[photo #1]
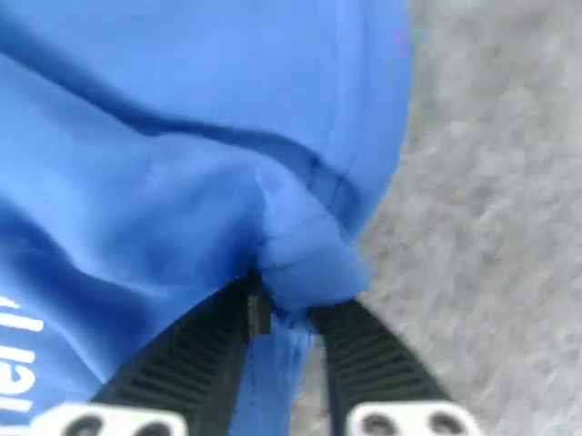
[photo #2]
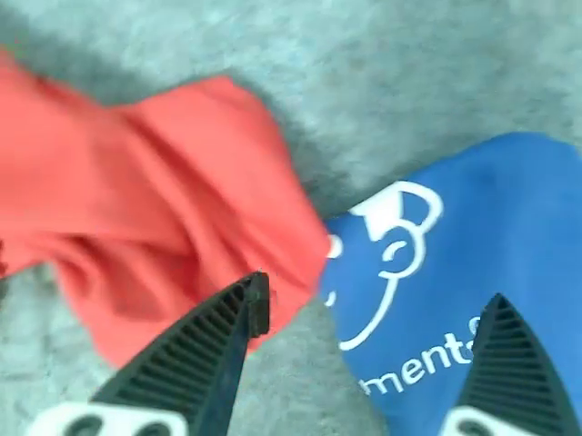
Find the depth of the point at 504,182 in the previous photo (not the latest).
0.123 m
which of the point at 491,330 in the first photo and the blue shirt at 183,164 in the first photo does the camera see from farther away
the point at 491,330 in the first photo
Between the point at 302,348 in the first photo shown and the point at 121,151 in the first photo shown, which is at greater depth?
the point at 302,348 in the first photo shown
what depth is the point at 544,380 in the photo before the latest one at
0.148 m
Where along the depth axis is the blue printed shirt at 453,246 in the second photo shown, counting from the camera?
0.182 m
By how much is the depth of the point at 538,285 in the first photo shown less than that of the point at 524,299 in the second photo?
0.046 m
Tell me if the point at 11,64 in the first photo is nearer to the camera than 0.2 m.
yes
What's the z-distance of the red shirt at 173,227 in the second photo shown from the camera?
0.198 m
